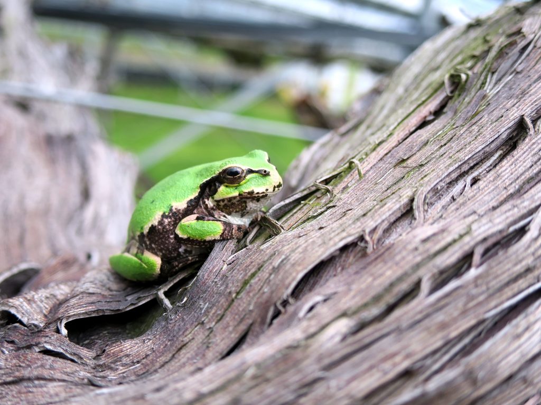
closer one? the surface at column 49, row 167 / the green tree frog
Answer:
The green tree frog is nearer the lens.
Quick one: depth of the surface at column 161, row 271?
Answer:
Approximately 5 inches.
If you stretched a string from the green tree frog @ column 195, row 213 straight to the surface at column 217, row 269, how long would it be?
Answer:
I get 1 inch.
